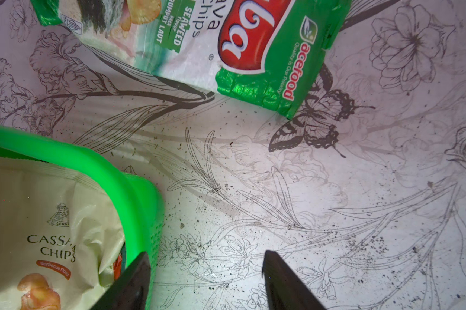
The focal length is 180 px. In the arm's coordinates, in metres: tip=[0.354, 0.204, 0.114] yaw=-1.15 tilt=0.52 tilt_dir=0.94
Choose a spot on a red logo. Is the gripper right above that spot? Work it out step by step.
Red logo: at (253, 23)
Where the gripper would land: (235, 207)
Error right in the image ≈ 0.017 m
Error up in the image ≈ 0.161 m
Image right, in the arm's axes = (cos(yaw), sin(yaw)) = (cos(-1.15), sin(-1.15)) = (0.408, -0.913)
Image up, in the arm's axes = (-sin(yaw), cos(yaw)) = (0.913, 0.408)
Move = error right · image right + error up · image up = 0.017 · (0.408, -0.913) + 0.161 · (0.913, 0.408) = (0.154, 0.050) m
Target = tip + move = (0.354, 0.204) + (0.154, 0.050) = (0.508, 0.254) m
Distance to move = √(0.154² + 0.050²) = 0.162 m
Lined up (within 0.02 m)? 0.162 ≥ 0.02, so no
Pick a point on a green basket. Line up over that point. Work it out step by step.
Green basket: at (38, 149)
Where the gripper would land: (235, 207)
Error right in the image ≈ -0.130 m
Error up in the image ≈ 0.055 m
Image right, in the arm's axes = (cos(yaw), sin(yaw)) = (cos(-1.15), sin(-1.15)) = (0.408, -0.913)
Image up, in the arm's axes = (-sin(yaw), cos(yaw)) = (0.913, 0.408)
Move = error right · image right + error up · image up = -0.130 · (0.408, -0.913) + 0.055 · (0.913, 0.408) = (-0.003, 0.141) m
Target = tip + move = (0.354, 0.204) + (-0.003, 0.141) = (0.351, 0.345) m
Distance to move = √((-0.003)² + 0.141²) = 0.141 m
Lined up to begin with (within 0.02 m)? 0.141 ≥ 0.02, so no
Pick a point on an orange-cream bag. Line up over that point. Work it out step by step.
Orange-cream bag: at (43, 242)
Where the gripper would land: (235, 207)
Error right in the image ≈ -0.218 m
Error up in the image ≈ -0.045 m
Image right, in the arm's axes = (cos(yaw), sin(yaw)) = (cos(-1.15), sin(-1.15)) = (0.408, -0.913)
Image up, in the arm's axes = (-sin(yaw), cos(yaw)) = (0.913, 0.408)
Move = error right · image right + error up · image up = -0.218 · (0.408, -0.913) + (-0.045) · (0.913, 0.408) = (-0.130, 0.181) m
Target = tip + move = (0.354, 0.204) + (-0.130, 0.181) = (0.224, 0.385) m
Distance to move = √((-0.130)² + 0.181²) = 0.223 m
Lined up to begin with (within 0.02 m)? 0.223 ≥ 0.02, so no
